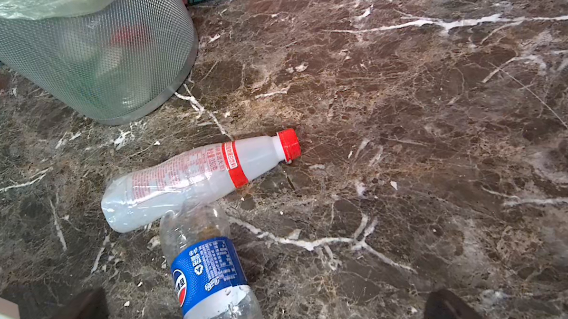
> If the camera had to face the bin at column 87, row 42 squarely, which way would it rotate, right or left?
left
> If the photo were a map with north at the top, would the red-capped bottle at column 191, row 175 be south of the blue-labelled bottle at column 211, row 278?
no
